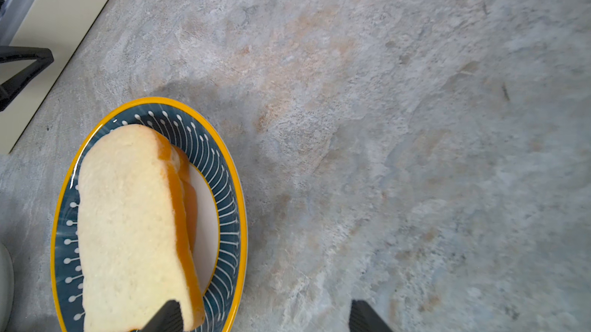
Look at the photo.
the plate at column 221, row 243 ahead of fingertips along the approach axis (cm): 7.8
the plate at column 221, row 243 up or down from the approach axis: down
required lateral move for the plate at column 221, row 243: left
